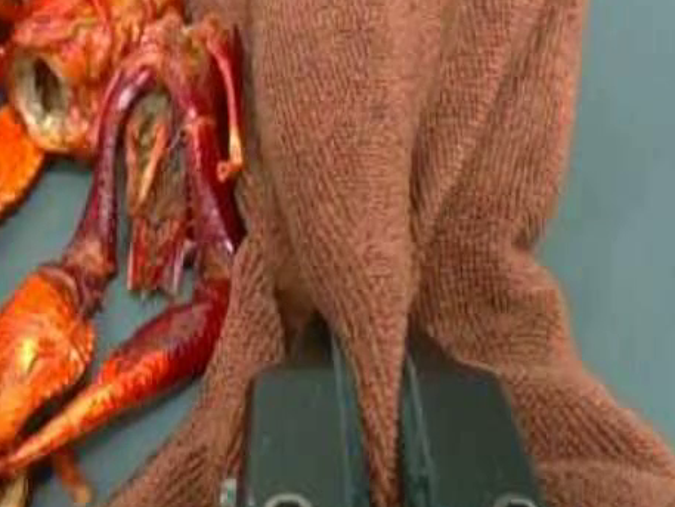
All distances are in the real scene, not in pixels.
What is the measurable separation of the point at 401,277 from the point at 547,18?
0.065 metres

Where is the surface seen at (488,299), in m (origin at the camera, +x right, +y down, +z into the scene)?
(0.030, 0.007, 0.144)

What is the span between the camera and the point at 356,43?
0.151m

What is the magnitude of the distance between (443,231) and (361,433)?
48 mm

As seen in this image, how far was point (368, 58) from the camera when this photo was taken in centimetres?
14.8

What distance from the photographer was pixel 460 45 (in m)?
0.154

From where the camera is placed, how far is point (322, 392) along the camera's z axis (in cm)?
10.6

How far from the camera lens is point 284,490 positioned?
91 mm

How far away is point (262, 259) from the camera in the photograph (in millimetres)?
146

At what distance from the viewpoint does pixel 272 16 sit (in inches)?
6.42

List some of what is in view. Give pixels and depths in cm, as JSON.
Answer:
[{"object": "red-brown towel", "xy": [418, 118], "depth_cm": 14.8}]

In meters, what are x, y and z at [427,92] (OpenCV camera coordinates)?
(0.018, -0.024, 0.151)

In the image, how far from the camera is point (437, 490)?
0.092 metres

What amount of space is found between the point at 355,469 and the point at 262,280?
0.175 ft
